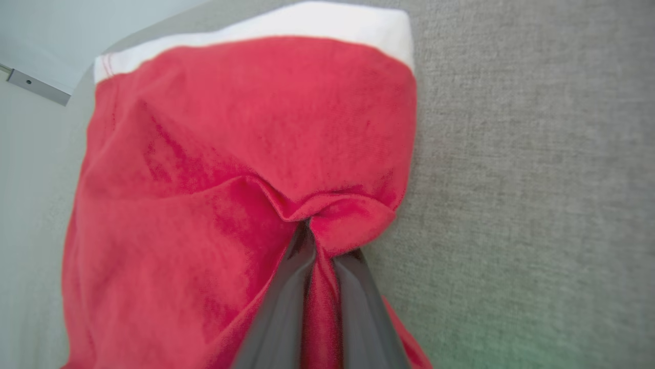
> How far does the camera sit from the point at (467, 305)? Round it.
about 9cm
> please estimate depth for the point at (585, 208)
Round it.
about 8cm
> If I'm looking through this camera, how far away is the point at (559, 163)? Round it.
about 9cm
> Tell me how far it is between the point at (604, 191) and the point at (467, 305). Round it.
about 6cm
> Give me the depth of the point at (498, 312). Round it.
about 8cm
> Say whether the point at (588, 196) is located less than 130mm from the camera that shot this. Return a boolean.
true
